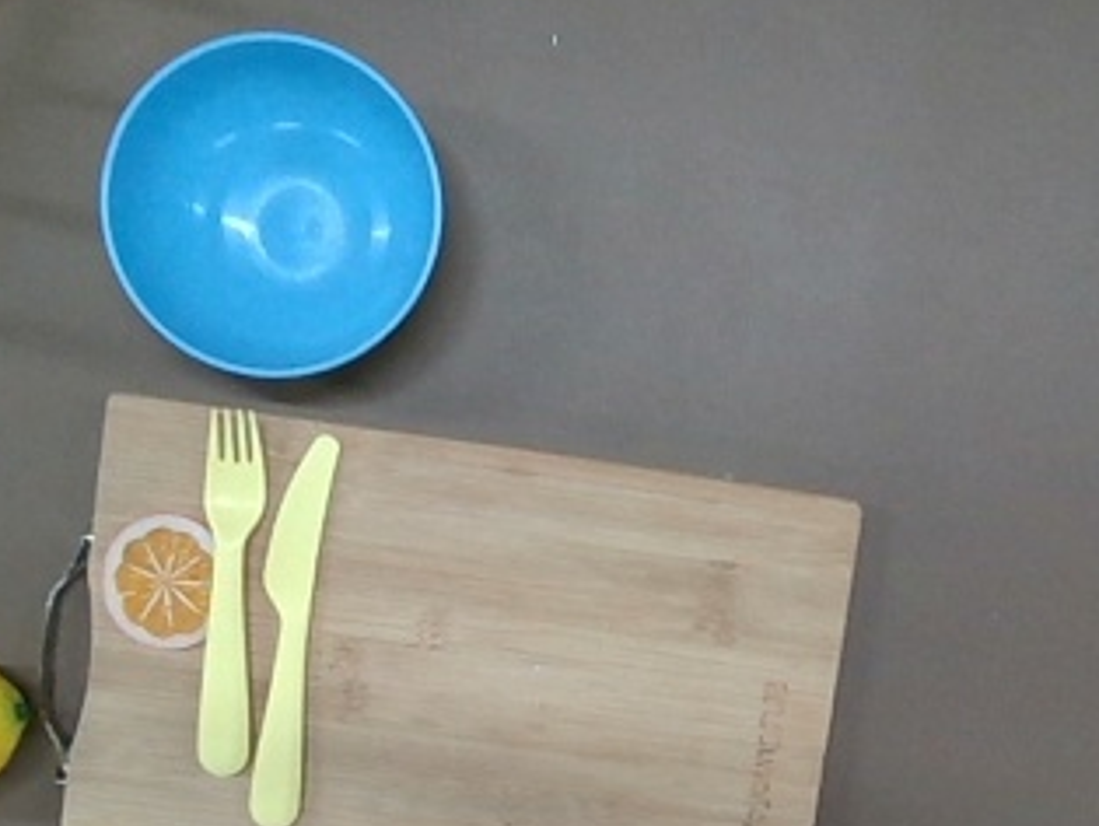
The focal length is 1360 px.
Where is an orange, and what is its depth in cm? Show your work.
Pixel: (162, 558)
Edges: (159, 516), (159, 645)
Apparent size = 645 − 516 = 129 px
True size ≈ 5.6 cm
Distance from the camera = focal length × true size / apparent size = 1360 × 5.6 / 129 = 59.0 cm
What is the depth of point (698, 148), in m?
0.590
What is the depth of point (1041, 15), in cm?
59.0
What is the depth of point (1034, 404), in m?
0.606
